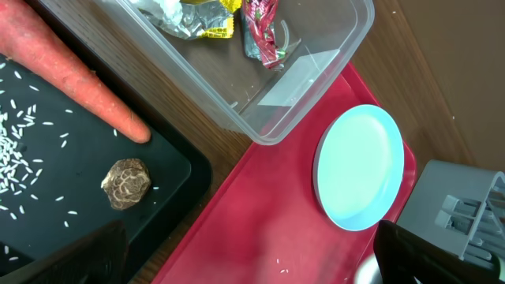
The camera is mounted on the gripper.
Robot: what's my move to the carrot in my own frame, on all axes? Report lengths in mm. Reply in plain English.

The arm brings its fingertips to the carrot by translating the gripper 154 mm to the left, 55 mm up and 118 mm forward.

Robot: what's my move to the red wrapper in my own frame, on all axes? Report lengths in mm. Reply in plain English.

The arm brings its fingertips to the red wrapper by translating the gripper 9 mm to the right, 68 mm up and 242 mm forward.

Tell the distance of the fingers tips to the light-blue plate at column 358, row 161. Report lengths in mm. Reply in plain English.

The straight-line distance between the gripper tips and the light-blue plate is 339 mm.

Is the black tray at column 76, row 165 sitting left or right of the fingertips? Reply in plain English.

Relative to my fingers, the black tray is on my left.

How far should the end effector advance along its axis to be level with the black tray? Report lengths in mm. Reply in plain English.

The axial distance from the jaws to the black tray is 121 mm.

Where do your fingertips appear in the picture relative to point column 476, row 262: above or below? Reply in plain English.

In the picture, the fingertips are above point column 476, row 262.

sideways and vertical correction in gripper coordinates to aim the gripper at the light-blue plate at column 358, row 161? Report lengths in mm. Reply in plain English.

The sideways and vertical offset from the gripper's axis to the light-blue plate at column 358, row 161 is 162 mm to the right and 126 mm down.

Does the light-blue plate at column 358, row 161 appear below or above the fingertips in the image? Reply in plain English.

The light-blue plate at column 358, row 161 appears above the fingertips in the image.

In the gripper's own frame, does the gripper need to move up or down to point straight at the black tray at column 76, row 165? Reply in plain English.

In the end effector's frame, the vertical direction toward the black tray at column 76, row 165 is down.

